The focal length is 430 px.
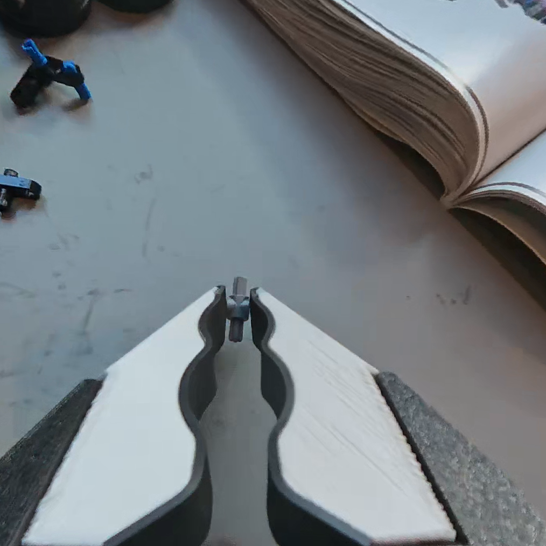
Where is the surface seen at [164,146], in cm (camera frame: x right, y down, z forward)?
(-4.7, -5.1, 19.1)

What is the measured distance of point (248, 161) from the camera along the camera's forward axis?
0.20 metres

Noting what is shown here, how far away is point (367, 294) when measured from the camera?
18.2 cm

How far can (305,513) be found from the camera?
6.4 centimetres

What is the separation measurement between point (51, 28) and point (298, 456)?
20.9 cm

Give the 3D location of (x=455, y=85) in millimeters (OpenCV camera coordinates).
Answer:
(67, -67, 182)

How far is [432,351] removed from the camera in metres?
0.18

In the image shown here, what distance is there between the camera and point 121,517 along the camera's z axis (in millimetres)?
60

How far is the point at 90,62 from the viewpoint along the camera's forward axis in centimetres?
20.1

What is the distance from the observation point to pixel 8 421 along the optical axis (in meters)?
0.13

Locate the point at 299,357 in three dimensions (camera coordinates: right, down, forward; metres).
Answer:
(0.006, 0.021, 0.101)

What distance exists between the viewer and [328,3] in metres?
0.20

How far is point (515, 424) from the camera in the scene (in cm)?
17.2
